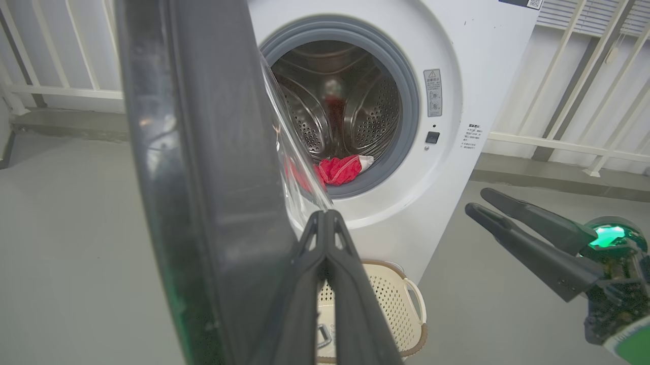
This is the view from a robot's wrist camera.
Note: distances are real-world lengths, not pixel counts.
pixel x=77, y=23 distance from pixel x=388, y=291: 172.9 cm
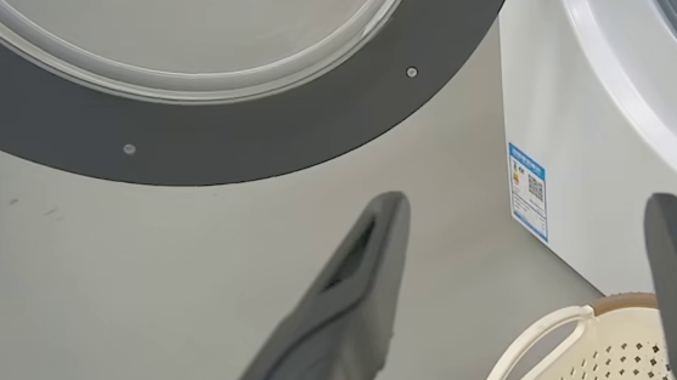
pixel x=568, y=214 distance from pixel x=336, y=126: 27.4 cm
